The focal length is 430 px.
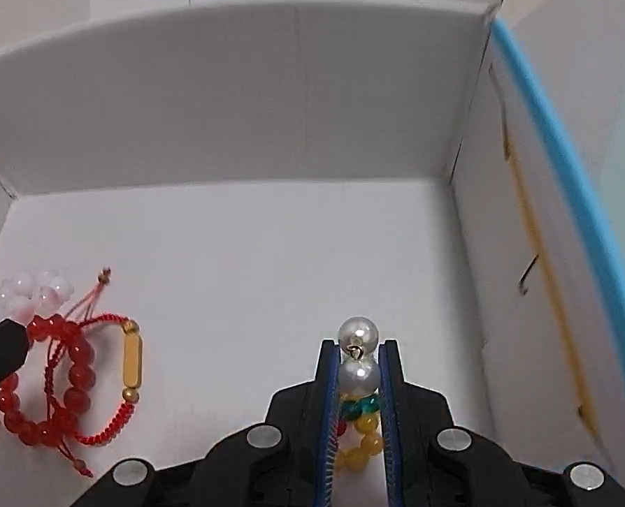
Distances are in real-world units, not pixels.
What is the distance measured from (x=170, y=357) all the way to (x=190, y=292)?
1.50 inches

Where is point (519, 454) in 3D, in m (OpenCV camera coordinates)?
(0.083, 0.083, 0.148)

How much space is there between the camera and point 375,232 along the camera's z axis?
24.4 cm

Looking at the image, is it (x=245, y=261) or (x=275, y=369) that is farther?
(x=245, y=261)

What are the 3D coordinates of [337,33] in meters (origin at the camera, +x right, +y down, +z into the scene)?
(0.009, -0.103, 0.184)

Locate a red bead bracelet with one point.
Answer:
(71, 389)

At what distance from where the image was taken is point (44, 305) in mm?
138

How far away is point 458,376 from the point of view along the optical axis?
195 millimetres

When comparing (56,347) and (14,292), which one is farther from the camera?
(56,347)

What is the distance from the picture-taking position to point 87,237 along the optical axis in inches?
10.07

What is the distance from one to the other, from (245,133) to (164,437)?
0.167 meters

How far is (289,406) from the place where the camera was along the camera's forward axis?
3.58 inches

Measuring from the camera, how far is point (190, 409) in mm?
195

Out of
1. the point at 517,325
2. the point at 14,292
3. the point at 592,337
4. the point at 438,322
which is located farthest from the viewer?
the point at 438,322

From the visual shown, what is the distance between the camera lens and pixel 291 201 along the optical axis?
0.259m

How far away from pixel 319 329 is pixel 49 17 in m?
0.364

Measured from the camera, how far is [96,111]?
22.1cm

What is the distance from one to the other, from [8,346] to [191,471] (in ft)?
0.313
